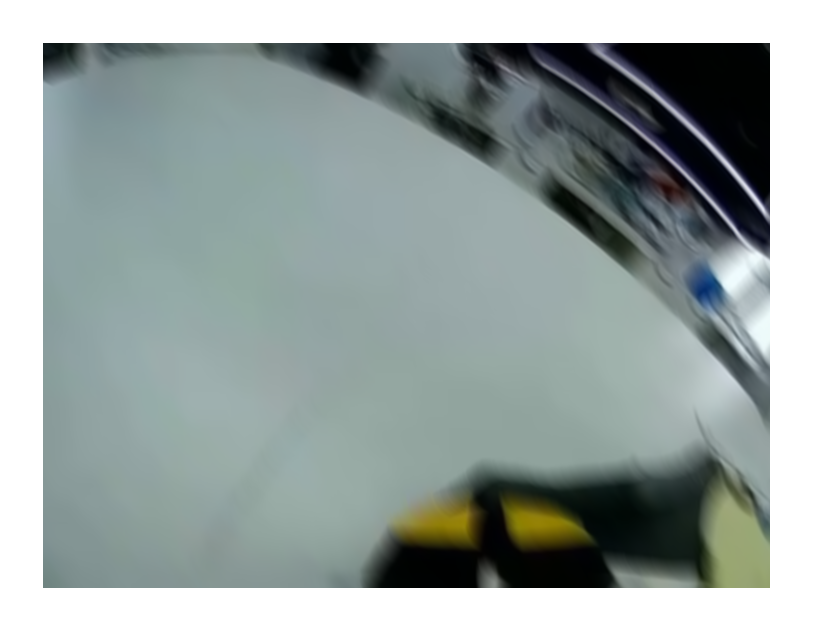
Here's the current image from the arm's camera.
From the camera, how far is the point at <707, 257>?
179 cm

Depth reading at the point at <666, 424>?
31 cm

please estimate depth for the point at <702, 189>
452 cm

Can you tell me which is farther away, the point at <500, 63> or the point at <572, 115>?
the point at <572, 115>

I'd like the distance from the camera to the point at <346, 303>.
23 cm

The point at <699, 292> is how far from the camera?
195 cm

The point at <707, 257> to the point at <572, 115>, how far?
501 cm

